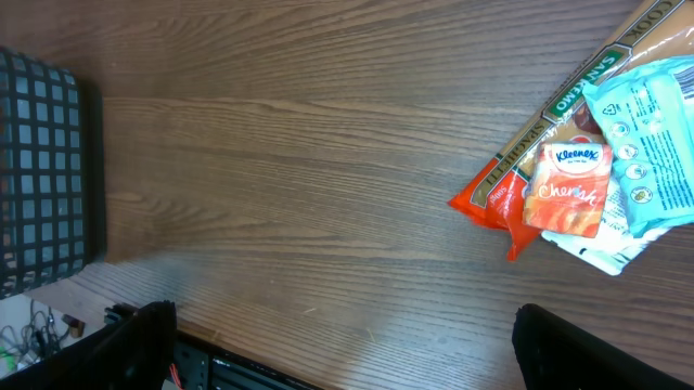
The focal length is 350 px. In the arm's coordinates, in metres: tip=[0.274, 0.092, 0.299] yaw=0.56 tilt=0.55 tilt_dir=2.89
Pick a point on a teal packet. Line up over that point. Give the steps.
Teal packet: pixel (642, 102)
Spot straight below the gripper: (456, 214)
Offset right in the picture ≈ 0.140 m
Offset up in the picture ≈ 0.097 m
Picture right, in the arm's axes = (cos(yaw), sin(yaw)) = (cos(0.56), sin(0.56)) = (0.847, 0.531)
Picture up, in the arm's axes = (-sin(yaw), cos(yaw)) = (-0.531, 0.847)
Move = offset right · picture right + offset up · picture up = 0.140 · (0.847, 0.531) + 0.097 · (-0.531, 0.847) = (0.067, 0.156) m
Goal = tip + move = (0.274, 0.092) + (0.067, 0.156) = (0.341, 0.248) m
Distance to move = √(0.067² + 0.156²) = 0.170 m
Lined up before the move (within 0.02 m)? 0.170 ≥ 0.02, so no
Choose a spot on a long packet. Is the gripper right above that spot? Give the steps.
Long packet: pixel (654, 37)
Spot straight below the gripper: (456, 214)
Offset right in the picture ≈ 0.151 m
Offset up in the picture ≈ 0.151 m
Picture right, in the arm's axes = (cos(yaw), sin(yaw)) = (cos(0.56), sin(0.56)) = (0.847, 0.531)
Picture up, in the arm's axes = (-sin(yaw), cos(yaw)) = (-0.531, 0.847)
Move = offset right · picture right + offset up · picture up = 0.151 · (0.847, 0.531) + 0.151 · (-0.531, 0.847) = (0.048, 0.208) m
Goal = tip + move = (0.274, 0.092) + (0.048, 0.208) = (0.322, 0.300) m
Distance to move = √(0.048² + 0.208²) = 0.213 m
Lined up (within 0.02 m)? 0.213 ≥ 0.02, so no
